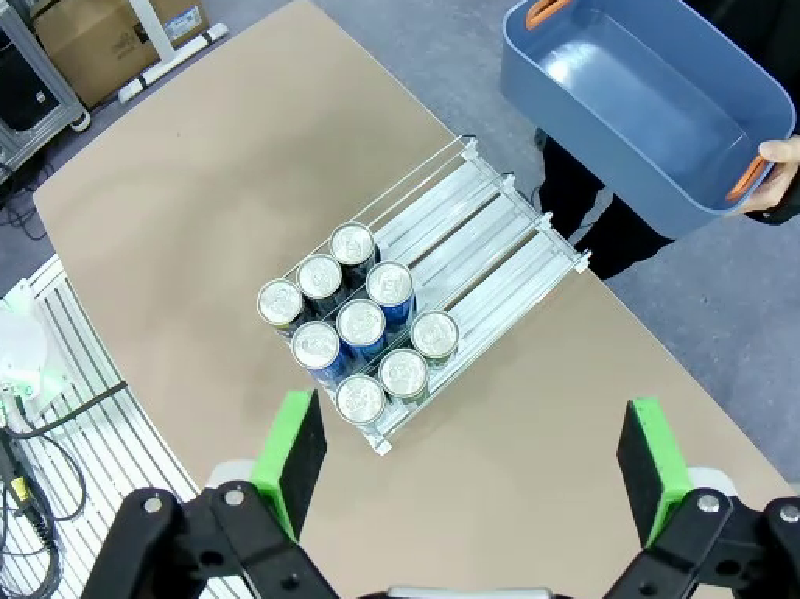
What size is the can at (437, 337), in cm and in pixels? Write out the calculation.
Actual span ≈ 5.2 cm
Edge pixels: (417, 317), (452, 352)
Span in pixels = √((452 - 417)² + (352 - 317)²) = 49 px
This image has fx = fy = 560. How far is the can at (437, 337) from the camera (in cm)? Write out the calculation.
Depth = focal length × actual span / span in pixels = 560 × 5.2 / 49 = 59.4 cm
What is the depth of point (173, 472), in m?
0.744
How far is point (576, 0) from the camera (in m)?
0.574
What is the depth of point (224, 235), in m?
0.747
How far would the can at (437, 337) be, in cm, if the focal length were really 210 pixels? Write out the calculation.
Depth = focal length × actual span / span in pixels = 210 × 5.2 / 49 = 22.3 cm
